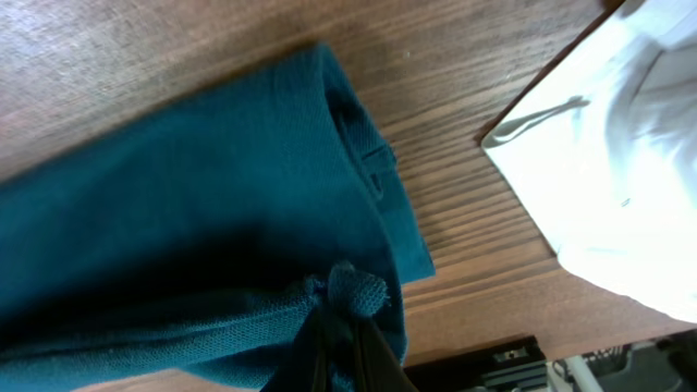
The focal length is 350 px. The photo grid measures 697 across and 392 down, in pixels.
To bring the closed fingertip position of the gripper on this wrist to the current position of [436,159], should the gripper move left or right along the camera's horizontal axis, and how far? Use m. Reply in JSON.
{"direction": "right", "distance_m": 0.042}

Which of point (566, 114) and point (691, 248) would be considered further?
point (691, 248)

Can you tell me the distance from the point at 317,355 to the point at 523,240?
176mm

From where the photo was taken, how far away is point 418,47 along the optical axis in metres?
0.13

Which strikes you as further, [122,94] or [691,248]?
[691,248]

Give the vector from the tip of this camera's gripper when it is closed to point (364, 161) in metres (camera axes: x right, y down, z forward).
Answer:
(0.008, -0.048, 0.046)

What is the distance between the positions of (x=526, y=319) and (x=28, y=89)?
316mm

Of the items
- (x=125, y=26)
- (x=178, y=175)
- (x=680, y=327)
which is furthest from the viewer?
(x=680, y=327)

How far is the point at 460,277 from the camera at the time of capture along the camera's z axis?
223 millimetres

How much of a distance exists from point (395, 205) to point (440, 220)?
0.125ft

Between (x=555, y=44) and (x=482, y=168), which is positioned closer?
(x=555, y=44)

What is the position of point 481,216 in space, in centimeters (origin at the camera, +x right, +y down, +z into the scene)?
(7.4, 1.1, 19.0)

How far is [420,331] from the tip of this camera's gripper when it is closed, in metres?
0.19

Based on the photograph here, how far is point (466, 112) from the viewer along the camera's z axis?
149mm

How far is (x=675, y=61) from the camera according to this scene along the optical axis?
0.13 metres

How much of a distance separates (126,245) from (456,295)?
196 millimetres

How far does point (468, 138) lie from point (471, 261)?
0.291ft

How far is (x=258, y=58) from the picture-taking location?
0.425 feet

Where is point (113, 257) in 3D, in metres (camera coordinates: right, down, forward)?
(-0.111, 0.030, 0.168)

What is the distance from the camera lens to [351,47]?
0.423 feet

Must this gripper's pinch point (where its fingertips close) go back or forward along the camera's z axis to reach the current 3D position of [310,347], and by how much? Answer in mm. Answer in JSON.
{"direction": "back", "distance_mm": 26}

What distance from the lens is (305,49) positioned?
0.417 feet

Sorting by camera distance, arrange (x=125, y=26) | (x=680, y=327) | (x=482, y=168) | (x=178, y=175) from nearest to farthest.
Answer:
(x=125, y=26) < (x=178, y=175) < (x=482, y=168) < (x=680, y=327)

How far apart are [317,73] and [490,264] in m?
0.16

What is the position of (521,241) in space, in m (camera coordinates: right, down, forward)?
(0.103, 0.027, 0.205)

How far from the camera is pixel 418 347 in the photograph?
279 mm

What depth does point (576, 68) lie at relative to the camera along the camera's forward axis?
0.14 m
